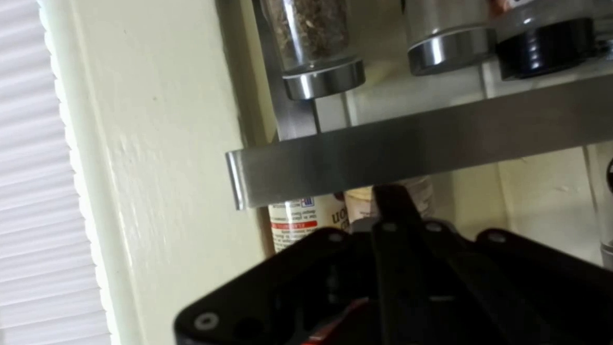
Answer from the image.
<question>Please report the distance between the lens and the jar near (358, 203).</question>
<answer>0.182 metres</answer>
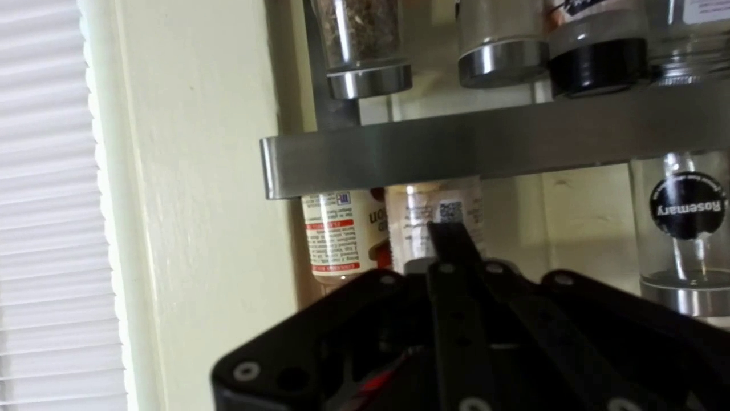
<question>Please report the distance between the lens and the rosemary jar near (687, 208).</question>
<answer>0.191 metres</answer>
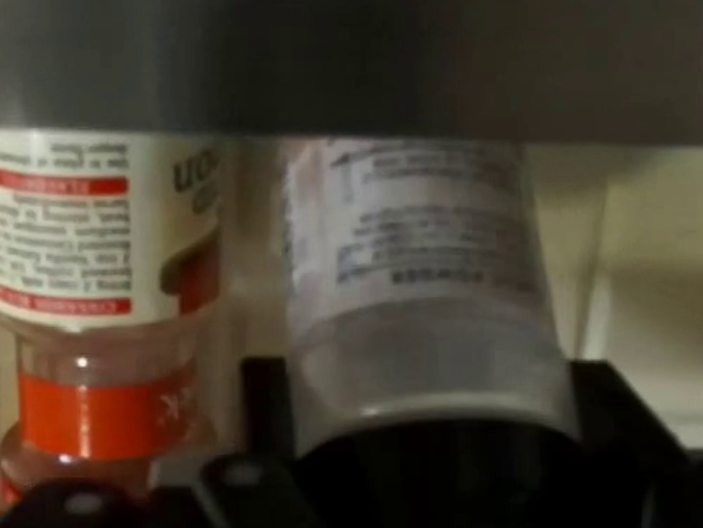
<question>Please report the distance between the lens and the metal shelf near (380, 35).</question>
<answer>0.130 metres</answer>
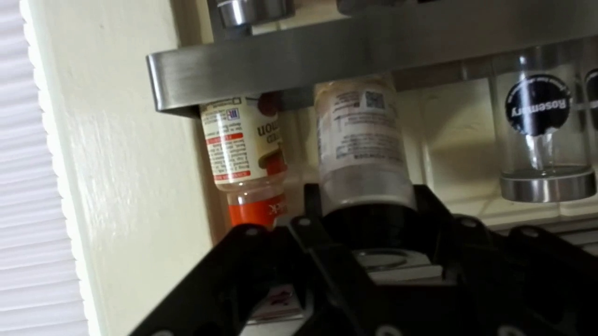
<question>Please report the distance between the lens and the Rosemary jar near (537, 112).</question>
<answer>0.177 metres</answer>
